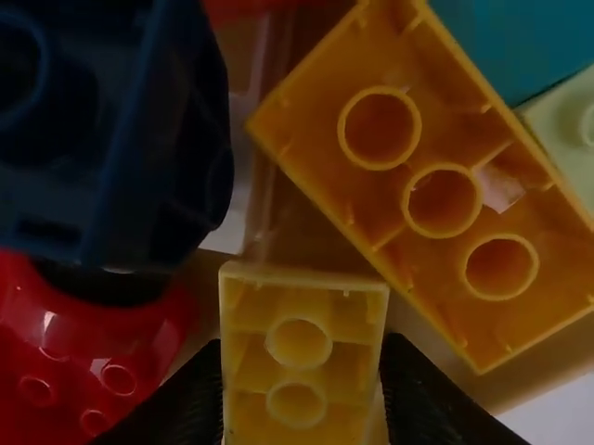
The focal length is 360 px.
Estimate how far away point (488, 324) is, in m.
0.070
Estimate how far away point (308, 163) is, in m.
0.066
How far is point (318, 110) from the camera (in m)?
0.063
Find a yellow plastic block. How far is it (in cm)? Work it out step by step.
Position in the image: (303, 370)
Endpoints: (222, 353), (380, 353)
Apparent size = 380 - 222 = 158 px
Real size ~ 3.3 cm
Distance from the camera = focal length * real size / apparent size = 360 * 3.3 / 158 = 7.5 cm
